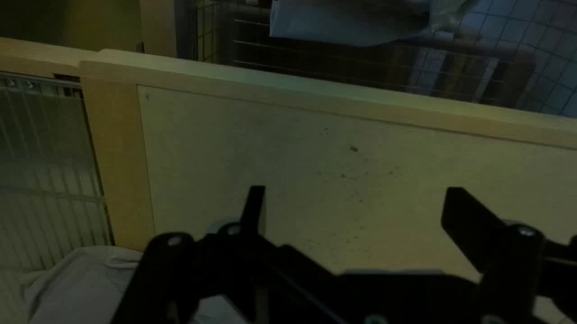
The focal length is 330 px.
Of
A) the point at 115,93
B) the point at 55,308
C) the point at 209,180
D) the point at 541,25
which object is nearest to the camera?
the point at 115,93

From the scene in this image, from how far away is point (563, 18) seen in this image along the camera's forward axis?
0.55 meters

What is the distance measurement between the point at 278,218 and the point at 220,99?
0.445 feet

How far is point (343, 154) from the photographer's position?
296 mm

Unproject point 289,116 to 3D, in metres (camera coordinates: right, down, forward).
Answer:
(-0.001, -0.039, 0.277)

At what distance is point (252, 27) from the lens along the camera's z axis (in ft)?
1.79

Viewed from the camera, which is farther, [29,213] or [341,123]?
[29,213]

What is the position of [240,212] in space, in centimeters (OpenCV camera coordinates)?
(-5.1, 5.0, 33.7)

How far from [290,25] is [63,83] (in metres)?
0.33

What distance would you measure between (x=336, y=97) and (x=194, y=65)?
119 mm

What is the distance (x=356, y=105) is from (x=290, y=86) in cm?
5.5

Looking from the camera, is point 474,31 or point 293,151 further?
point 474,31

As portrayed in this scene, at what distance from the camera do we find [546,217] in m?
0.33

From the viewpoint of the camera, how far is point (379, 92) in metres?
0.28

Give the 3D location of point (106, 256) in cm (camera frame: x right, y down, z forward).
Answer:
(-20.8, 10.5, 37.3)

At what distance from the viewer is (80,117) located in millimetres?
291

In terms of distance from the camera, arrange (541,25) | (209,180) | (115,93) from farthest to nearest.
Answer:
(541,25) > (209,180) > (115,93)

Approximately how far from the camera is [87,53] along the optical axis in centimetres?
27.5

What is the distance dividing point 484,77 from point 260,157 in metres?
0.57

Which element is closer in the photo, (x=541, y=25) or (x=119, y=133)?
(x=119, y=133)

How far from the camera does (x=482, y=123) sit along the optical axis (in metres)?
0.27

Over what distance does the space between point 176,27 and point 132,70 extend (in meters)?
0.13

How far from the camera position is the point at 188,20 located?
0.38 meters
